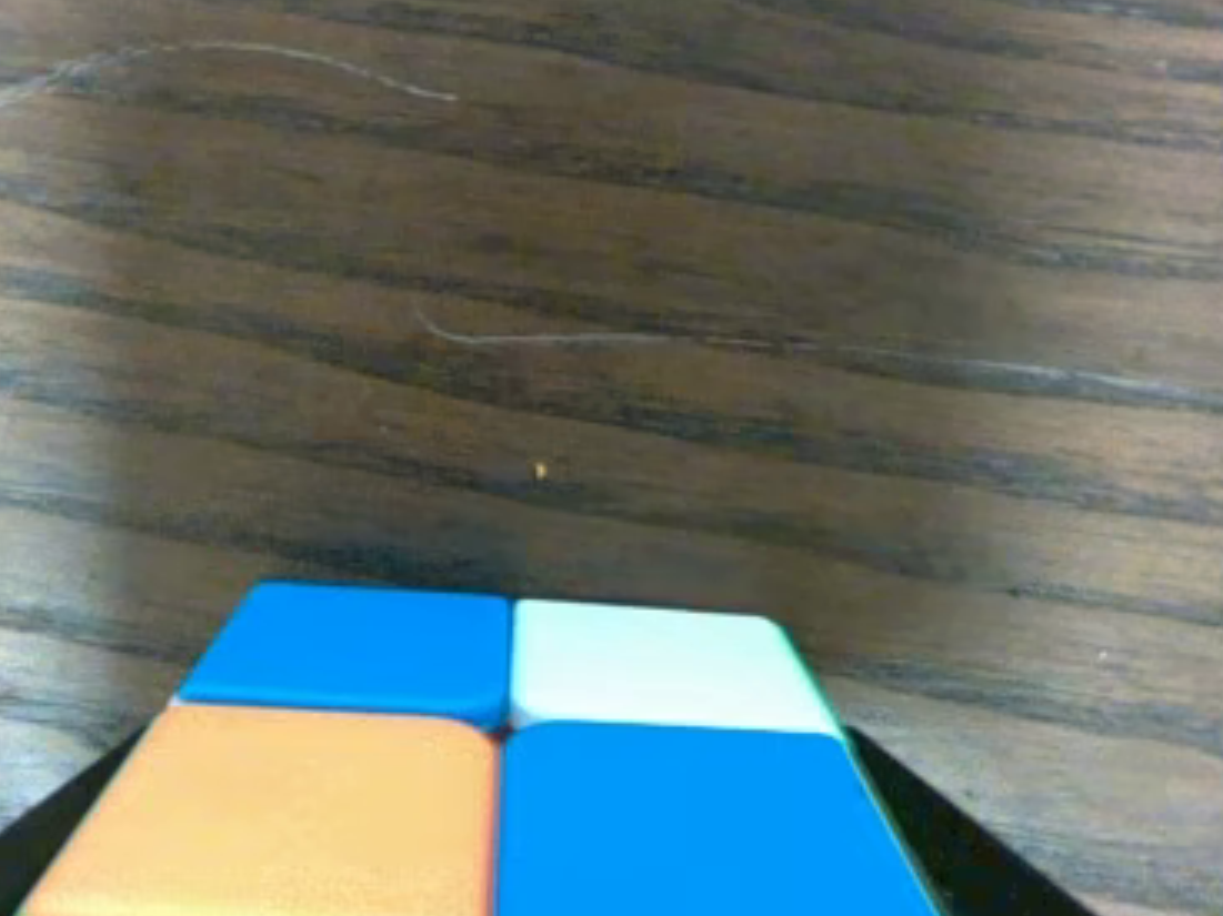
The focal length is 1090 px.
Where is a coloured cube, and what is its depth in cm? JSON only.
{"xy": [611, 664], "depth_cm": 9.1}
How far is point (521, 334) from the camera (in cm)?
10.3
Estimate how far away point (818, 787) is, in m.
0.073
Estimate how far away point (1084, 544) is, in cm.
10.4
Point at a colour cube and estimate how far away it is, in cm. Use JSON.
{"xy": [468, 797], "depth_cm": 7.2}
